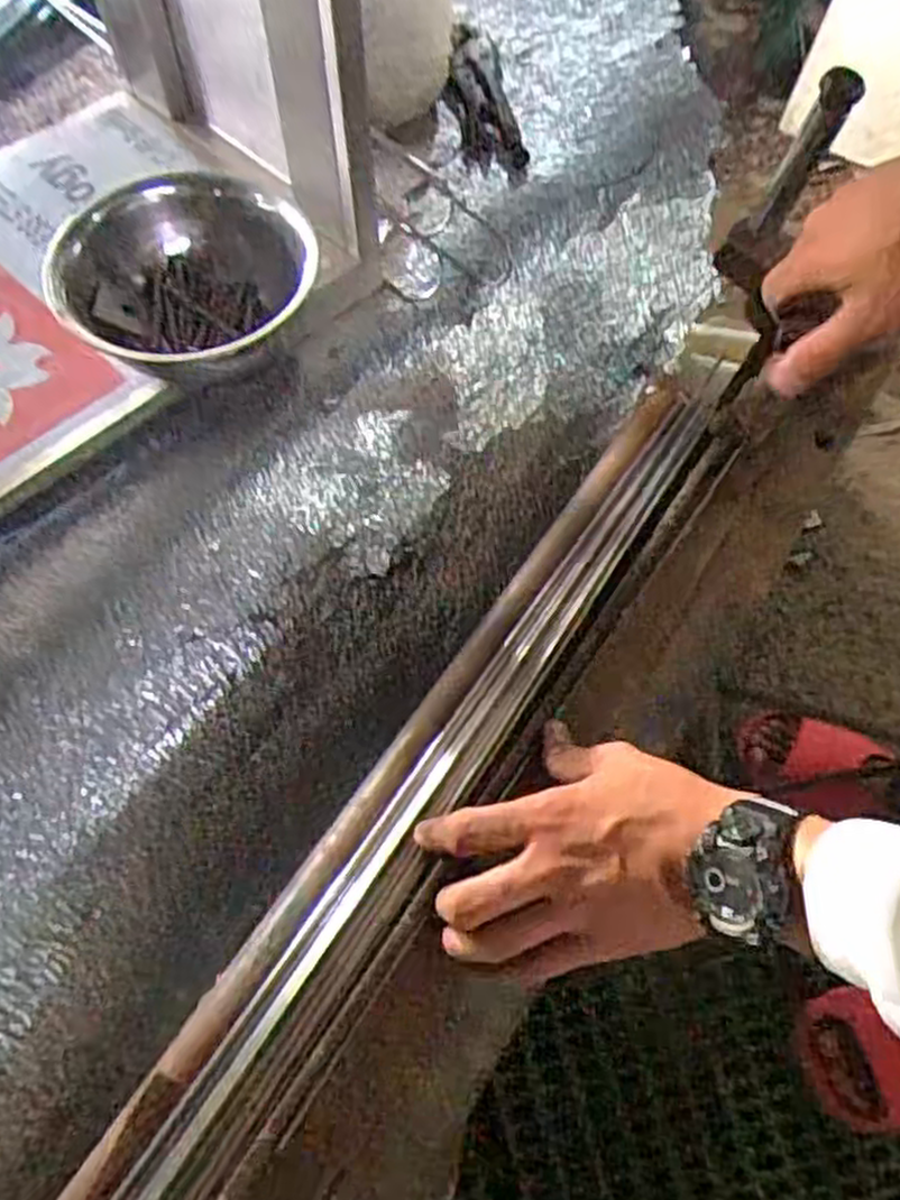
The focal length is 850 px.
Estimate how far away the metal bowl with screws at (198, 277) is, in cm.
51.8
